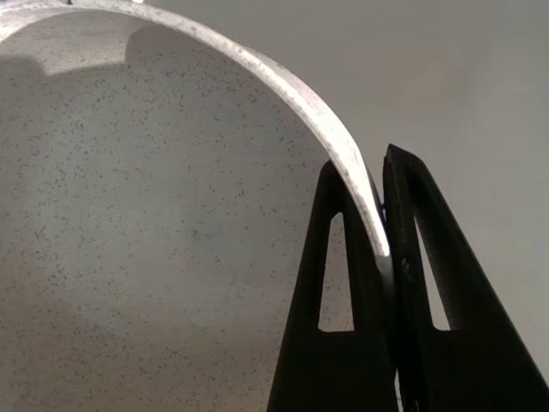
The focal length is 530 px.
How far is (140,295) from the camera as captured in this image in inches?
7.27

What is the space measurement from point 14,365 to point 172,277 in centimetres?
5.4

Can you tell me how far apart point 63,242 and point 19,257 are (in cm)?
1.4

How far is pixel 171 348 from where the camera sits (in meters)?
0.18

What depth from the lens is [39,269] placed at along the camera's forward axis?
181 mm

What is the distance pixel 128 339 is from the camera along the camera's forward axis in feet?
0.61

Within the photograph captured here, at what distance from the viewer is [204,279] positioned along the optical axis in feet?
0.59

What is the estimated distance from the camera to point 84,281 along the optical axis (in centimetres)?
18.4

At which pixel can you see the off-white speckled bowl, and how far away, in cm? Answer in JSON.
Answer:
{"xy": [59, 235], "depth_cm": 18.0}

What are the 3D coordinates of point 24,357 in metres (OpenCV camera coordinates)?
(-0.077, 0.047, 0.178)

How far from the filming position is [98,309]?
18.6cm

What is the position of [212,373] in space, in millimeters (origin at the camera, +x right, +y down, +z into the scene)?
(-20, 54, 178)

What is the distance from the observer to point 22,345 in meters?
0.18
